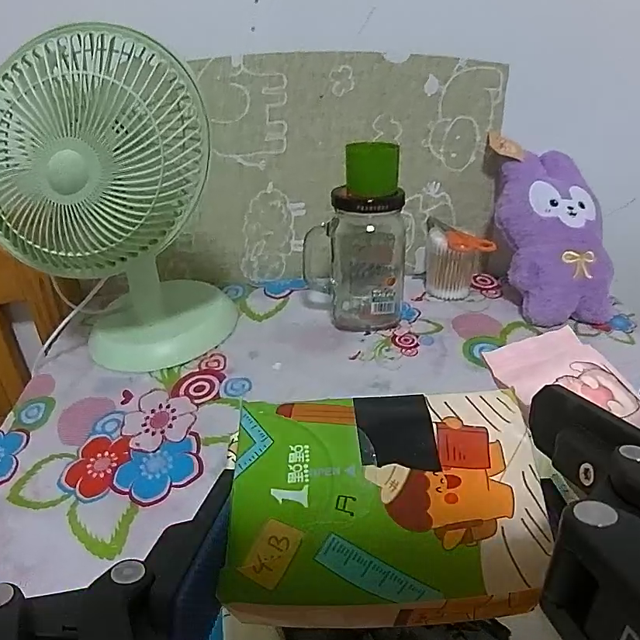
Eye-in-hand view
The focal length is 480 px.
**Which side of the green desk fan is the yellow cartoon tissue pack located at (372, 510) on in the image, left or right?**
right

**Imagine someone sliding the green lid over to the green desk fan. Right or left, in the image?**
left

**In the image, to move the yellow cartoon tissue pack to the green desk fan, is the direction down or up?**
up

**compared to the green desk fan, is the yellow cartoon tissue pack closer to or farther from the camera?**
closer

